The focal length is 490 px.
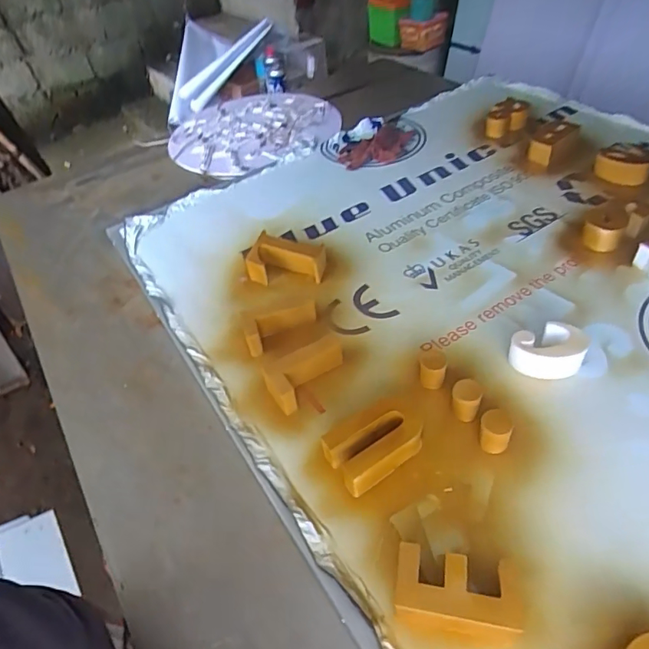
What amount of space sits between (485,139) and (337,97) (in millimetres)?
559

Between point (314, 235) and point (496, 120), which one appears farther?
point (496, 120)

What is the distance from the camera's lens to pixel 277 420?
24.52 inches

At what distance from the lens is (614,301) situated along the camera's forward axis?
716 mm

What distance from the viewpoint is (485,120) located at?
1.124 m

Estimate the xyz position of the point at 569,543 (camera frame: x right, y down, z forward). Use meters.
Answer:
(0.254, 0.227, 0.504)

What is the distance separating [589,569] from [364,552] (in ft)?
0.716

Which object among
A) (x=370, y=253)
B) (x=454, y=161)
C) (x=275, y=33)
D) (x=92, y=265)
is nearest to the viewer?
(x=370, y=253)

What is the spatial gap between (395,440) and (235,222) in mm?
582

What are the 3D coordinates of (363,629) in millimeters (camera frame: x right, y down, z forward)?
(36, 286, 456)

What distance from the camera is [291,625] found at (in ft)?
1.569

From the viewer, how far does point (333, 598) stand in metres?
0.479

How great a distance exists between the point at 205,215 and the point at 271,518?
629 millimetres

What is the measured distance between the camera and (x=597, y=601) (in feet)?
1.485

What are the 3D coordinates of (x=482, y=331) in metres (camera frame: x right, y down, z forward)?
(0.228, 0.011, 0.701)

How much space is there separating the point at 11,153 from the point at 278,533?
1.670 metres

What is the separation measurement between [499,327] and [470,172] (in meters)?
0.445

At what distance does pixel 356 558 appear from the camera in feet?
1.635

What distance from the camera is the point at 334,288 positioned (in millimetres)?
784

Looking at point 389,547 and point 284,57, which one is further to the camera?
point 284,57

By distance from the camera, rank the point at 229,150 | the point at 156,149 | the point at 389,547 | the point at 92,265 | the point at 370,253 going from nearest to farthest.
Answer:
the point at 389,547 < the point at 370,253 < the point at 92,265 < the point at 229,150 < the point at 156,149

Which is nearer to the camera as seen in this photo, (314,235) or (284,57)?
(314,235)

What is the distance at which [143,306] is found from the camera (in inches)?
32.15
